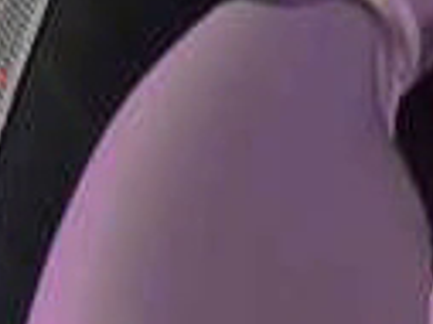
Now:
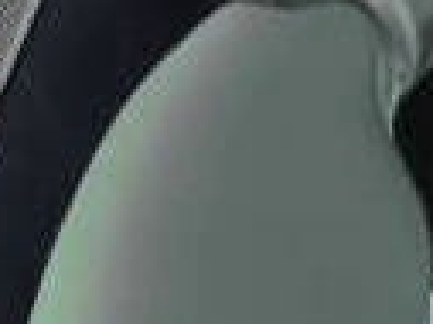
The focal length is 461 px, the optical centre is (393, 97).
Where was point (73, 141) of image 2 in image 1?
[90, 125]
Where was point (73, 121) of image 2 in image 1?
[89, 105]
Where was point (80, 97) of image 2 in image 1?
[95, 81]
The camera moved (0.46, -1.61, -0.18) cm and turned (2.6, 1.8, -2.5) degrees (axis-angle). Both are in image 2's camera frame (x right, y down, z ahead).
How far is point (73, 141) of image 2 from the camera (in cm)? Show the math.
Match in image 1: (90, 125)
Lens distortion: too large to triangulate
Depth: about 83.5 cm
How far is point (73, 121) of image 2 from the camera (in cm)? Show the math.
Match in image 1: (89, 105)
Lens distortion: too large to triangulate
Depth: about 85.9 cm
